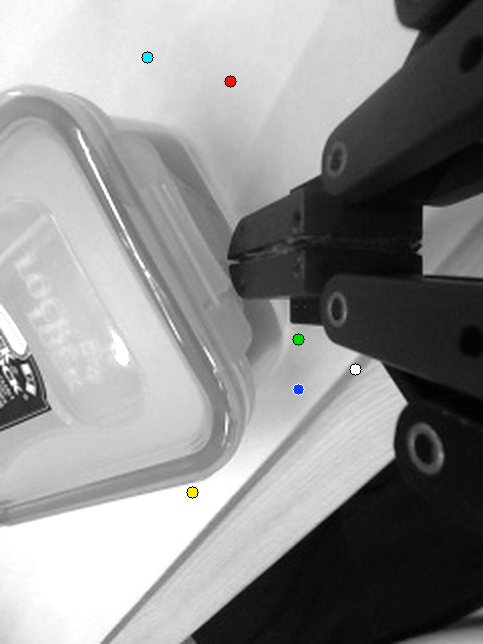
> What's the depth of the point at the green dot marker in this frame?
0.141 m
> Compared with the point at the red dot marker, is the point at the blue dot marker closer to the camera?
No
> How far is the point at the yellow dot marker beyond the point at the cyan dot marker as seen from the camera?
0.055 m
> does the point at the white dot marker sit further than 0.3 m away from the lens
No
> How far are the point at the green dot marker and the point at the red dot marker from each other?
0.081 m
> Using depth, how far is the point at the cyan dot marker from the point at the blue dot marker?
0.117 m
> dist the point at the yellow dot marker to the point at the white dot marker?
0.091 m
